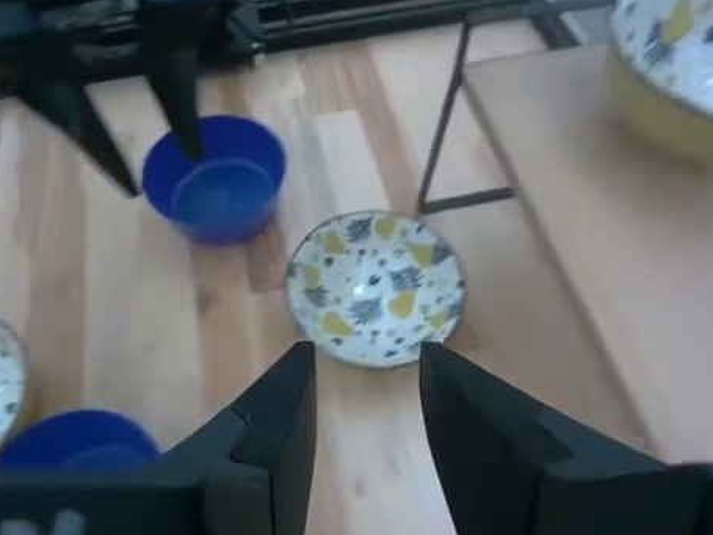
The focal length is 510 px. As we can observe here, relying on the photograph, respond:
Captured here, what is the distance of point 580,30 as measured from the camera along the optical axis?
55.2 centimetres

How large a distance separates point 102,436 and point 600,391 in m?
0.343

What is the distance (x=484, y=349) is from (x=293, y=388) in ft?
1.057

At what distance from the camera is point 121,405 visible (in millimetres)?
350

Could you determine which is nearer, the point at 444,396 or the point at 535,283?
the point at 444,396

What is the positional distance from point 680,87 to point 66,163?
48.0cm

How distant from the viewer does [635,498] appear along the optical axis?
4.5cm

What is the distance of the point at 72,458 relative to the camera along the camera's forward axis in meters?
0.325

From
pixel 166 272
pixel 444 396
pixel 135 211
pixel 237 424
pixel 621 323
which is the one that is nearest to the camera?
pixel 237 424

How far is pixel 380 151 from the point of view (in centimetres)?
48.1

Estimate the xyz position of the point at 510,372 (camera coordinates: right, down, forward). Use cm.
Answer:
(11.0, 7.6, 37.5)

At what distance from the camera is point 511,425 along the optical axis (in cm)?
7.0

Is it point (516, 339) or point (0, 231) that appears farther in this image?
point (0, 231)

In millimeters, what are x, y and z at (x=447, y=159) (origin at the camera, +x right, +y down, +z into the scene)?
(83, -100, 477)

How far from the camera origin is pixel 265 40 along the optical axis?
0.536 meters

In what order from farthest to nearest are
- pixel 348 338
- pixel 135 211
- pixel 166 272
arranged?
pixel 135 211 → pixel 166 272 → pixel 348 338

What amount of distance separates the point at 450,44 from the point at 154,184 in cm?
35.4

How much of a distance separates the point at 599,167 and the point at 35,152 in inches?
18.90

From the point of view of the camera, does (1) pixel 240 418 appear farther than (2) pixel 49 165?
No

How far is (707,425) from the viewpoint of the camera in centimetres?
21.1

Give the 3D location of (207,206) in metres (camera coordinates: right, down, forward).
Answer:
(-0.132, -0.054, 0.441)

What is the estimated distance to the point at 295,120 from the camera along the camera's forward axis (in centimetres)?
49.9

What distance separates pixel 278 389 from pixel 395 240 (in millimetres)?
307
